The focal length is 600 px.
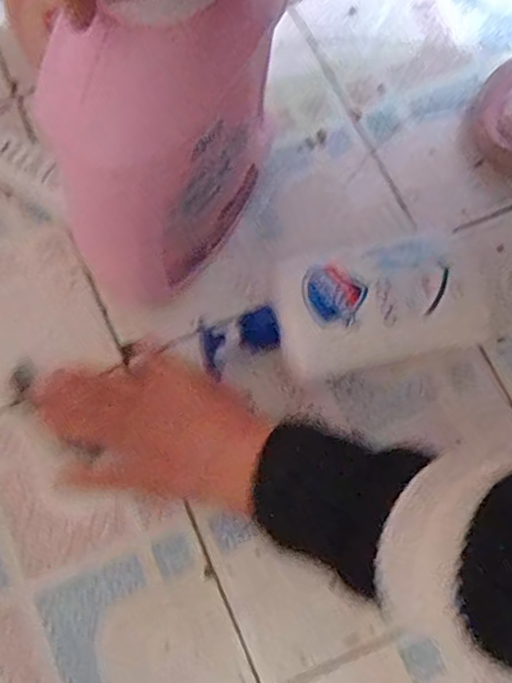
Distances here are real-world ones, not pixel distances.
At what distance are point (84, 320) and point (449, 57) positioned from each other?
0.376m

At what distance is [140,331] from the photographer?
1.453ft

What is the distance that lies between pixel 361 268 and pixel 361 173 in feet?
0.390

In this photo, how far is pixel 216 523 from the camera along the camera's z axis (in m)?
0.404

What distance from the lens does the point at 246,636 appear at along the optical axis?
1.260 ft

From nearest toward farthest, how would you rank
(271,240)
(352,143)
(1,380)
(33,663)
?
(33,663), (1,380), (271,240), (352,143)

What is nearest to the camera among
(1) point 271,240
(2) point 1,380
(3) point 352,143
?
(2) point 1,380

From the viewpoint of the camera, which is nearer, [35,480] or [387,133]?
[35,480]

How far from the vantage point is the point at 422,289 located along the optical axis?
42.0 cm

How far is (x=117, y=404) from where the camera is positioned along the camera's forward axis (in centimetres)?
41.7

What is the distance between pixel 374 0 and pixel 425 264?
279mm

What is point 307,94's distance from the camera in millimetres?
520

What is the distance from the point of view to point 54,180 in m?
0.446

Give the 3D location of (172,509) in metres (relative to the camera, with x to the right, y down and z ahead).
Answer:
(-0.058, 0.117, 0.401)

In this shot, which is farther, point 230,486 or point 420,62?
point 420,62

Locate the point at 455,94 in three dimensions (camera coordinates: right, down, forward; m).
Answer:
(0.160, -0.200, 0.534)

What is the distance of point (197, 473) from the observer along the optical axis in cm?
41.1

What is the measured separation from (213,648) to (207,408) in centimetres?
16.2

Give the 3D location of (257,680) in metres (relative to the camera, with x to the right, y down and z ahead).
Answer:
(0.001, 0.223, 0.376)

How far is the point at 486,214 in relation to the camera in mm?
504

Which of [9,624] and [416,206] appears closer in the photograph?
[9,624]

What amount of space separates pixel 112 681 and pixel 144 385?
0.201 meters

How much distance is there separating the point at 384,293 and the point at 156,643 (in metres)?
0.279
